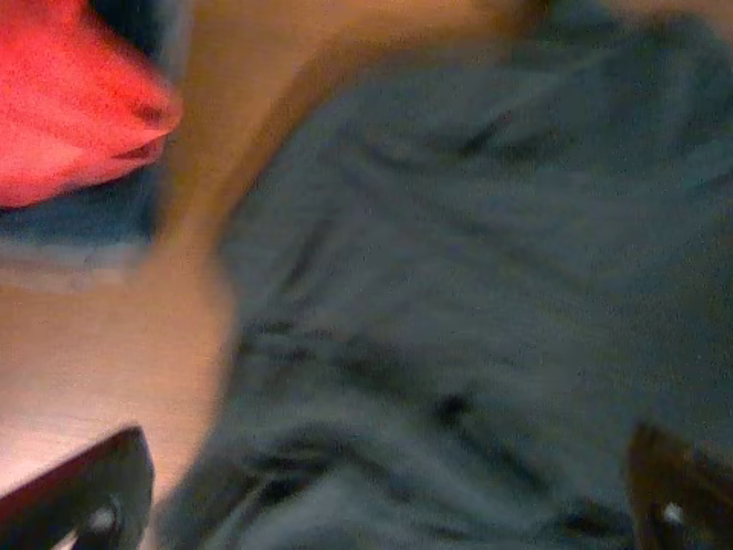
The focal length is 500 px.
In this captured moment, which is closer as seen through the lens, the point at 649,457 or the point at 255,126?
the point at 649,457

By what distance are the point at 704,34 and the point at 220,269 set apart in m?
0.311

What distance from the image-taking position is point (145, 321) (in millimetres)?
289

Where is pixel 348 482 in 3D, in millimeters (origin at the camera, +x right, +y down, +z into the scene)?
(-10, 119, 286)

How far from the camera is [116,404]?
0.294 meters

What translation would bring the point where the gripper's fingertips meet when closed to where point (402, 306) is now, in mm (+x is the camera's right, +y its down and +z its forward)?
(18, -15, 197)

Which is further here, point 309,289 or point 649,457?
point 309,289

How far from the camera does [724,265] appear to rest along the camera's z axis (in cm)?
29.6

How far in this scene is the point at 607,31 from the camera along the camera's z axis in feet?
0.903

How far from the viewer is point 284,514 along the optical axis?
290 millimetres

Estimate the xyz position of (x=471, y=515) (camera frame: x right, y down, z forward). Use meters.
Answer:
(0.064, 0.147, 0.298)

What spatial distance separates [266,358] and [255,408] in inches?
1.19

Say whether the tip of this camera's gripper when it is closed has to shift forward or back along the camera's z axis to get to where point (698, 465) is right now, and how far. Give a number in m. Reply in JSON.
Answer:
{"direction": "back", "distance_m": 0.024}

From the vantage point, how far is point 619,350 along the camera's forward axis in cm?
30.0

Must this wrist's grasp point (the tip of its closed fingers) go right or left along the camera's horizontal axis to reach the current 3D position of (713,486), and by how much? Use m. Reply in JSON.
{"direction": "right", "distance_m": 0.045}

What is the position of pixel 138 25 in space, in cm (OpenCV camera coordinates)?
(-11.1, -12.1, 24.5)

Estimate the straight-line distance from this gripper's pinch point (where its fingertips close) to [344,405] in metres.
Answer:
0.198

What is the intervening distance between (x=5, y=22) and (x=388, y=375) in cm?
23.6

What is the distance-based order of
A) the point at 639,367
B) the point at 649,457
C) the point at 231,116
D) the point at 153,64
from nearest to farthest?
the point at 649,457, the point at 153,64, the point at 231,116, the point at 639,367

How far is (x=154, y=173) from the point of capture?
0.246 metres

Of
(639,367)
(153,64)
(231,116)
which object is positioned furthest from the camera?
(639,367)

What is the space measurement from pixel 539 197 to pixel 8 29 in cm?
25.9

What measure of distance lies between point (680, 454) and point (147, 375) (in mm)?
281

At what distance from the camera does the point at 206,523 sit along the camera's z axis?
29.8cm

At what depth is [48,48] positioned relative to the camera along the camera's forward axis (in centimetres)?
19.2
